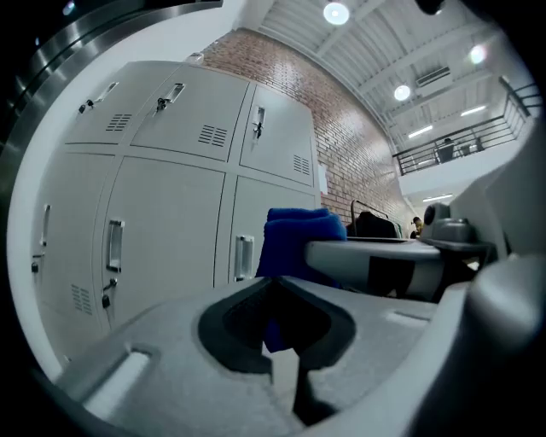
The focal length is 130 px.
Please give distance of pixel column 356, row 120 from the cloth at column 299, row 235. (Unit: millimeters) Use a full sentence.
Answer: The distance from pixel column 356, row 120 to the cloth at column 299, row 235 is 3175mm.
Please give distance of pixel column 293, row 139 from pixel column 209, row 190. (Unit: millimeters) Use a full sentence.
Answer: The distance from pixel column 293, row 139 to pixel column 209, row 190 is 351mm.
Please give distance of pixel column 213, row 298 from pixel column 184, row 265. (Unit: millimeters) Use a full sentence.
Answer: The distance from pixel column 213, row 298 to pixel column 184, row 265 is 223mm.
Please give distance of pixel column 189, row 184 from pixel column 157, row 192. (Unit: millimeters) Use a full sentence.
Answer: The distance from pixel column 189, row 184 to pixel column 157, row 192 is 74mm.
